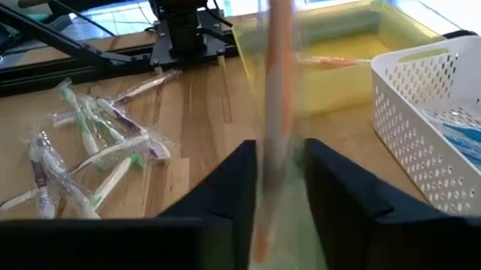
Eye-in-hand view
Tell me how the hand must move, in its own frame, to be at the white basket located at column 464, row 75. 23.3 centimeters right / 4.9 centimeters down / 25.2 centimeters forward.
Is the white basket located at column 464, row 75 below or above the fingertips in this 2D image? Above.
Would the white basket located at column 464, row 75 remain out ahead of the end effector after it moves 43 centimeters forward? No.
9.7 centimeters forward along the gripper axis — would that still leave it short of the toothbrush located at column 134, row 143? Yes.
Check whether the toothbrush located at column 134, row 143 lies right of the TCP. No.
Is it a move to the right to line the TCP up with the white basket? Yes.
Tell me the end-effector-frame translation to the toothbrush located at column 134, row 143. 15.2 centimeters left / 12.4 centimeters down / 22.5 centimeters forward.
